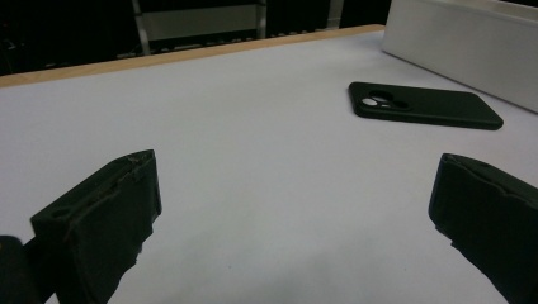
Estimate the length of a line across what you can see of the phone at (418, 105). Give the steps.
Physical span ~ 16.3 cm
Edges: (352, 99), (493, 112)
Span in pixels = sqrt((493 - 352)**2 + (112 - 99)**2) = 142 px
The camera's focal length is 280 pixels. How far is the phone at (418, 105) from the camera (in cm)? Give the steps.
Depth = focal length * physical span / span in pixels = 280 * 16.3 / 142 = 32.1 cm
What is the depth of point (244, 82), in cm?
36.5
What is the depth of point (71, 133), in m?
0.263
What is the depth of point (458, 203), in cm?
7.8
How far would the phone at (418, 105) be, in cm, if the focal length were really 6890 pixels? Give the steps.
Depth = focal length * physical span / span in pixels = 6890 * 16.3 / 142 = 790.9 cm
